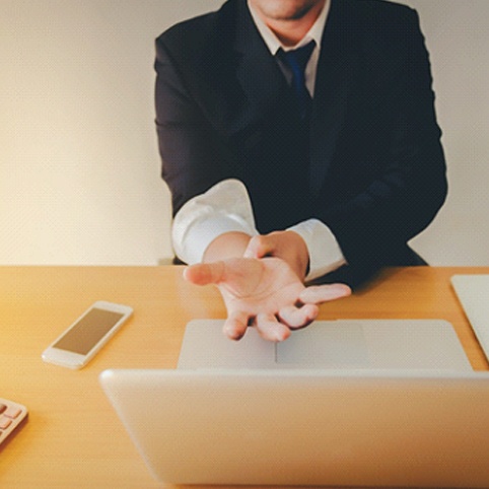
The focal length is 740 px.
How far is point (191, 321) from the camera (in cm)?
84.4
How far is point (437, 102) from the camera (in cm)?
110.5
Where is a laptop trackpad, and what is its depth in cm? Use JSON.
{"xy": [325, 347], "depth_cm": 79.0}
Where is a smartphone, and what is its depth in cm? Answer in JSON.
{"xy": [86, 335], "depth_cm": 81.9}
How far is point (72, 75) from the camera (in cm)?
112.4
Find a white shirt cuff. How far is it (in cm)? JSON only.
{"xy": [211, 219], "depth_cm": 105.9}
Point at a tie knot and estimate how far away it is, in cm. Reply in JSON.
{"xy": [297, 57], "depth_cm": 113.4}
